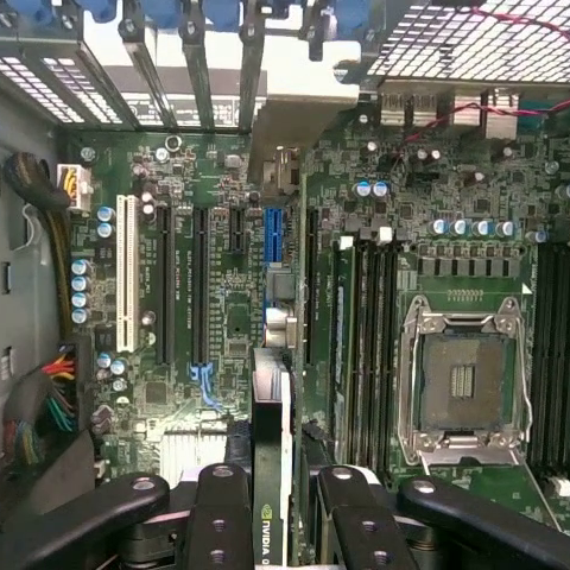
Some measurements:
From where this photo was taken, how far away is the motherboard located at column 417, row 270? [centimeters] ~27.4 cm
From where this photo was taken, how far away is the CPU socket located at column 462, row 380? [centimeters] ~27.9 cm
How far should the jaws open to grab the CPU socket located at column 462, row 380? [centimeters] ~7.8 cm
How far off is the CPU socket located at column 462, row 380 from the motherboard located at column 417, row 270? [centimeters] ~7.2 cm
